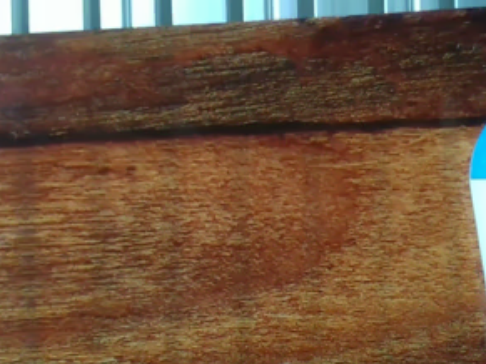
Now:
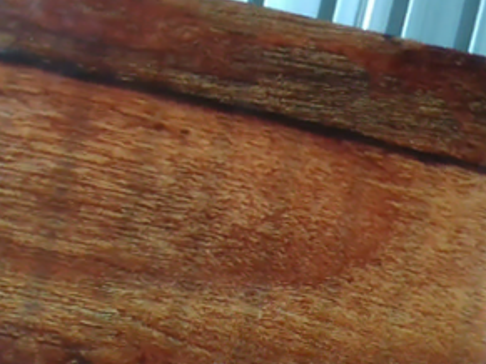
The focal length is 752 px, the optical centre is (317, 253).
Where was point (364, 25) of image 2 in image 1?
[276, 16]
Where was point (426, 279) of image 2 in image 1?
[404, 245]
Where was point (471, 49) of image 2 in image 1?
[386, 9]
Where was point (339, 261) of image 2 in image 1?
[315, 251]
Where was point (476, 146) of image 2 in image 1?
[417, 101]
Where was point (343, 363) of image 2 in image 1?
[345, 348]
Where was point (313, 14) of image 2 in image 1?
[222, 19]
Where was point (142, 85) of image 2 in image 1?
[78, 135]
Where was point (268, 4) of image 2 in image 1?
[176, 22]
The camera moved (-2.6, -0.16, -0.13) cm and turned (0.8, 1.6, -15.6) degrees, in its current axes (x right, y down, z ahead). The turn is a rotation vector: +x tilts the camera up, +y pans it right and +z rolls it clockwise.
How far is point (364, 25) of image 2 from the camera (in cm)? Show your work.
In image 1: (276, 16)
Lens distortion: small
Corrected for the turn = (276, 16) rotated by (-0.8, -1.6, 15.6) degrees = (319, 22)
Parallax in x = 319 − 364 = -45 px
Pixels from centre = 319 − 317 = 2 px
Depth = (focal length × move right − pixels from centre × move ahead) ÷ parallax = (752 × (-2.6) − 2 × (-0.13)) ÷ (-45) = (-1955.2 − (-0.26)) ÷ (-45) = -1954.94 ÷ (-45) = 43.4 cm
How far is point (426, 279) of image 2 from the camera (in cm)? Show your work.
In image 1: (404, 245)
Lens distortion: small
Corrected for the turn = (404, 245) rotated by (-0.8, -1.6, 15.6) degrees = (381, 276)
Parallax in x = 381 − 426 = -45 px
Pixels from centre = 381 − 317 = 64 px
Depth = (focal length × move right − pixels from centre × move ahead) ÷ parallax = (752 × (-2.6) − 64 × (-0.13)) ÷ (-45) = (-1955.2 − (-8.32)) ÷ (-45) = -1946.88 ÷ (-45) = 43.3 cm
